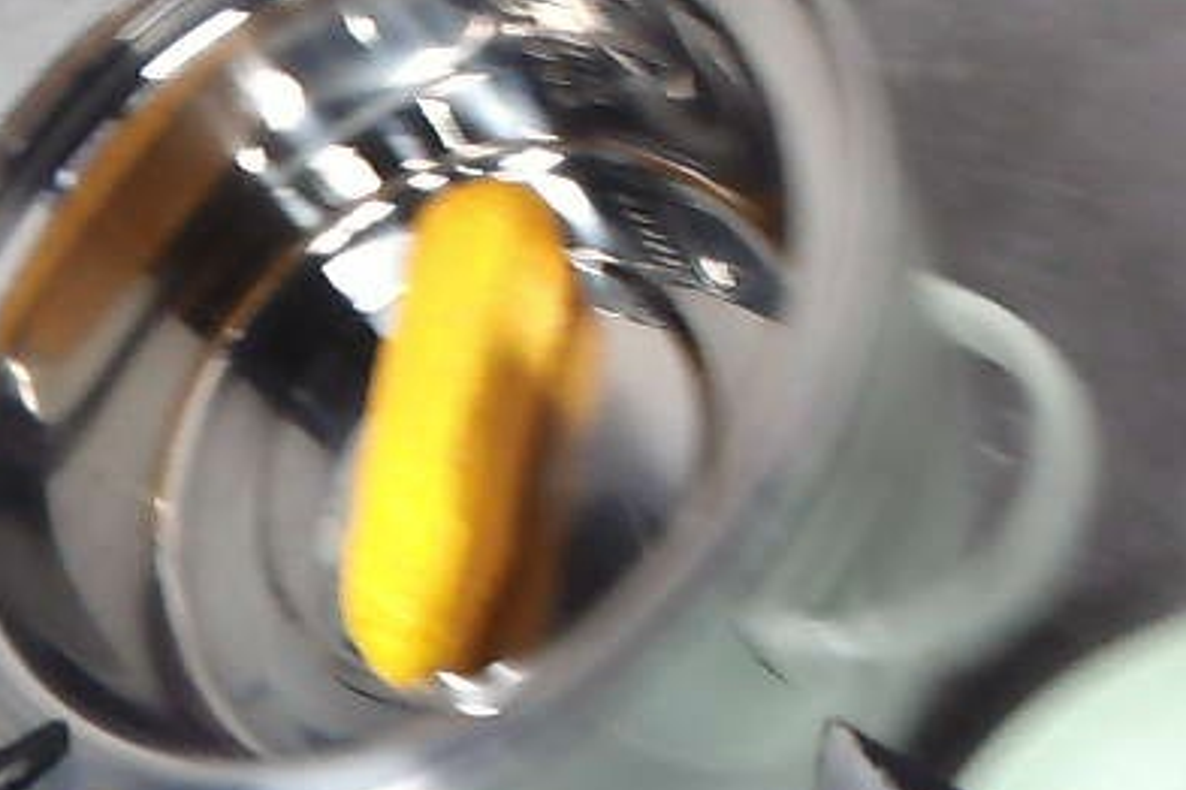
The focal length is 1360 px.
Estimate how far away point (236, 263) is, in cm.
38.7
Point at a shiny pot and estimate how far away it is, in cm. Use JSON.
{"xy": [161, 263], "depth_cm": 37.7}
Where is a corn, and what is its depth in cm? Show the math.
Position in the image: (475, 369)
Edges: (365, 420), (544, 448)
Apparent size = sqrt((544 - 365)**2 + (448 - 420)**2) = 181 px
Physical size ~ 4.4 cm
Distance = focal length * physical size / apparent size = 1360 * 4.4 / 181 = 33.1 cm
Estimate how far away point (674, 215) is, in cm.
35.6
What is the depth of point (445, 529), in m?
0.30
